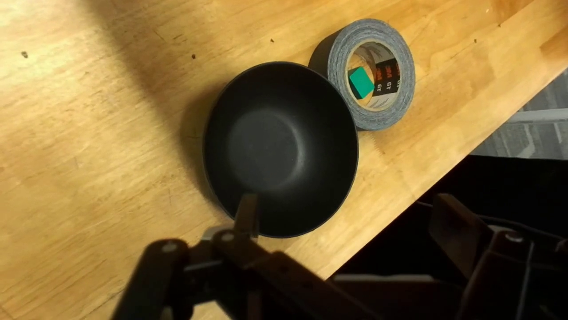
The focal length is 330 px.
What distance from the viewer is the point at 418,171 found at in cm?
48.1

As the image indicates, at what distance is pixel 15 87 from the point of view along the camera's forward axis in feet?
0.920

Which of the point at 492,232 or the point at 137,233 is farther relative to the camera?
the point at 137,233

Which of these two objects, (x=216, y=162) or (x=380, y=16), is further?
(x=380, y=16)

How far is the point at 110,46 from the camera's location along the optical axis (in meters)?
0.308

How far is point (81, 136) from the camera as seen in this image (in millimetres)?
303

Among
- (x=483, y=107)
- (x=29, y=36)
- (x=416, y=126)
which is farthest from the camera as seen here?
(x=483, y=107)

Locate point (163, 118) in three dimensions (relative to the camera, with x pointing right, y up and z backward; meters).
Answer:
(-0.124, 0.044, -0.331)

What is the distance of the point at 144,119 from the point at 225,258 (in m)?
0.259

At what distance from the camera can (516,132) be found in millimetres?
2048

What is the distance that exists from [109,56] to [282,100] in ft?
0.576

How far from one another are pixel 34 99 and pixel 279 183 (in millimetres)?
248

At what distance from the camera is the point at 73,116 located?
0.982 feet

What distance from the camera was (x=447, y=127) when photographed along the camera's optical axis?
1.641 feet

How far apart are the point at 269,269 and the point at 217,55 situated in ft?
0.998

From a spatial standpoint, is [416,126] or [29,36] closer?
[29,36]

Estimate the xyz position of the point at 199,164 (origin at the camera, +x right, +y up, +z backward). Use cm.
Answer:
(-9.2, -0.3, -34.9)

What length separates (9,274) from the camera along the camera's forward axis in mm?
286

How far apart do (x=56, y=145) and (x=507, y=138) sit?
7.673 feet

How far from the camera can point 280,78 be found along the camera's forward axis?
333 millimetres

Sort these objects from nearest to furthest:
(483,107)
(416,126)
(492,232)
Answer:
(492,232) → (416,126) → (483,107)

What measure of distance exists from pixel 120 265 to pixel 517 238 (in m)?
0.330

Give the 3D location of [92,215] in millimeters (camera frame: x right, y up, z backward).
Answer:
(-184, -51, -310)
